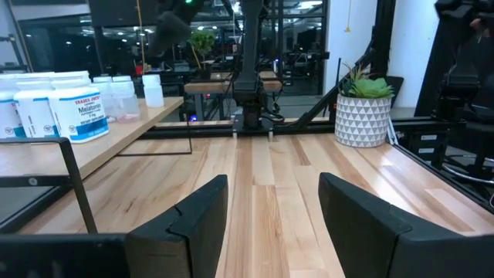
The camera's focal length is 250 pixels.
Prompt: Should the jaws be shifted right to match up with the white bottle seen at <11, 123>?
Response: no

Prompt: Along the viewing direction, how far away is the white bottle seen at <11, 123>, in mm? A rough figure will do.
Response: ~297 millimetres

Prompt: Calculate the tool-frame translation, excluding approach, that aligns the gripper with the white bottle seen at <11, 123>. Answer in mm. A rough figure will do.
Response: 297 millimetres to the left / 26 millimetres down

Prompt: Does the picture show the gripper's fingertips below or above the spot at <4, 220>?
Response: above

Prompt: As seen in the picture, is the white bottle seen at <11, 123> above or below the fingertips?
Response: above

